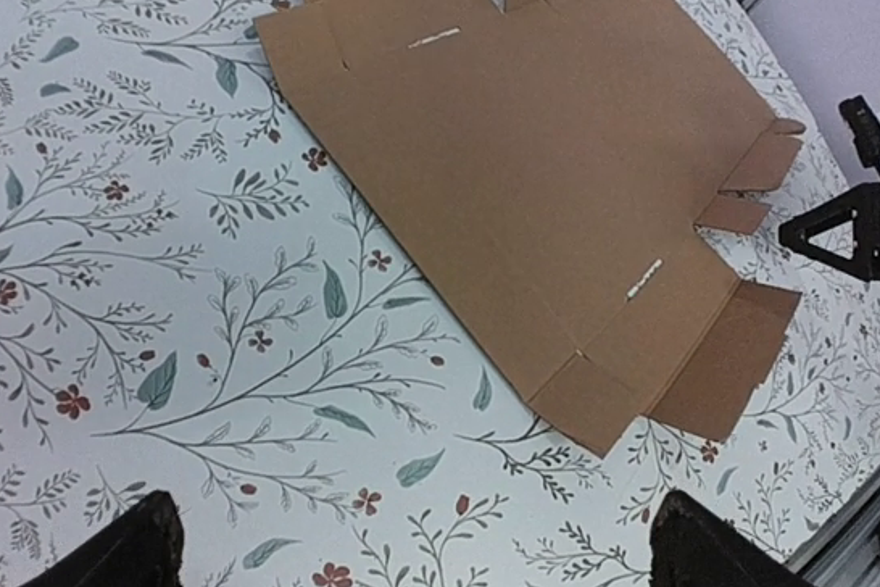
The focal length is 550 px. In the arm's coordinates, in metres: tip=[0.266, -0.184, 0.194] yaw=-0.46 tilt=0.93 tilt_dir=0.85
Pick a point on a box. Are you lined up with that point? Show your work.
Box: pixel (540, 145)
Going straight down, the gripper lands at: (295, 507)
Gap right in the picture ≈ 0.165 m
Gap up in the picture ≈ 0.261 m
Picture right, in the arm's axes = (cos(yaw), sin(yaw)) = (cos(-0.46), sin(-0.46)) = (0.896, -0.444)
Picture up, in the arm's axes = (-sin(yaw), cos(yaw)) = (0.444, 0.896)
Move = gap right * picture right + gap up * picture up = 0.165 * (0.896, -0.444) + 0.261 * (0.444, 0.896) = (0.264, 0.161) m
New position = tip + move = (0.266, -0.184) + (0.264, 0.161) = (0.530, -0.023) m
Length of the move = sqrt(0.264^2 + 0.161^2) = 0.309 m
Lined up (within 0.02 m)? 0.309 >= 0.02, so no
